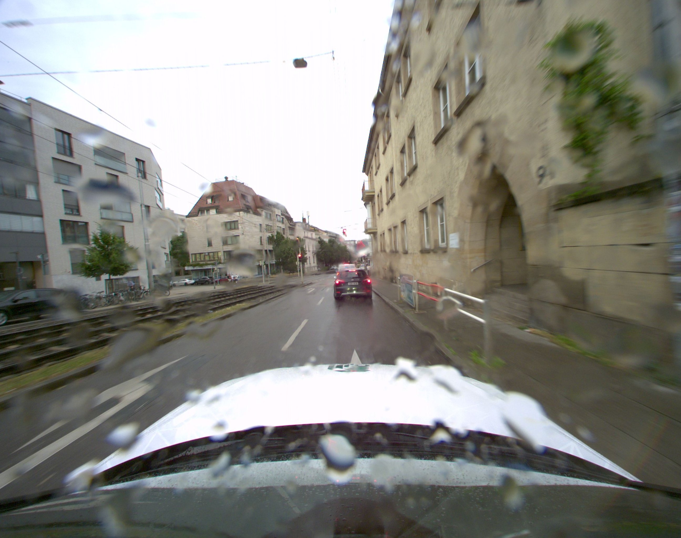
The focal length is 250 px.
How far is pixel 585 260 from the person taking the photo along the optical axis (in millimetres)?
3708

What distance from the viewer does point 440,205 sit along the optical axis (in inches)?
388

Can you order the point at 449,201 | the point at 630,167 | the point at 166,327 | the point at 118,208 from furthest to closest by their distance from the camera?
the point at 118,208 > the point at 449,201 > the point at 166,327 > the point at 630,167

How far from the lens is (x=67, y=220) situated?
24.8 meters

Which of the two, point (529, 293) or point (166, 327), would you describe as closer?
point (529, 293)

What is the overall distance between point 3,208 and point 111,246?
897 centimetres

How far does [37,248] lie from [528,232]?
3540cm

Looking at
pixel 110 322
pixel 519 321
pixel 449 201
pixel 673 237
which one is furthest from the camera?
pixel 110 322

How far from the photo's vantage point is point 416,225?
12.1 meters

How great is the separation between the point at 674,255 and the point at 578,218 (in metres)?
1.34

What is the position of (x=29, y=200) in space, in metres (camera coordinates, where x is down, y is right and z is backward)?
(-5.75, -27.51, -22.18)

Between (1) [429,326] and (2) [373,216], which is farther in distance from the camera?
(2) [373,216]

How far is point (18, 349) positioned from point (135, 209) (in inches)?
1281

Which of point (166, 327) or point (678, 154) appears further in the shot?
point (166, 327)

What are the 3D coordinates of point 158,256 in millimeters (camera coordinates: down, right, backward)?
(-1473, -24804, -33908)

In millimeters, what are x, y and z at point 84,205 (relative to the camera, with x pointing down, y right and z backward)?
(-6267, -26669, -26073)

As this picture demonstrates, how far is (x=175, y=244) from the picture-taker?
74879mm

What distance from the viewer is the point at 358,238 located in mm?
32880

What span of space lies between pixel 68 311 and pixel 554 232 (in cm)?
2199

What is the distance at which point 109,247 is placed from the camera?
72.8 feet

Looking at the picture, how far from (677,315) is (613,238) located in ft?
3.45

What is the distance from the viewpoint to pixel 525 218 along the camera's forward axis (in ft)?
15.8

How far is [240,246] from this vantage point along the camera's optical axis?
5520 cm
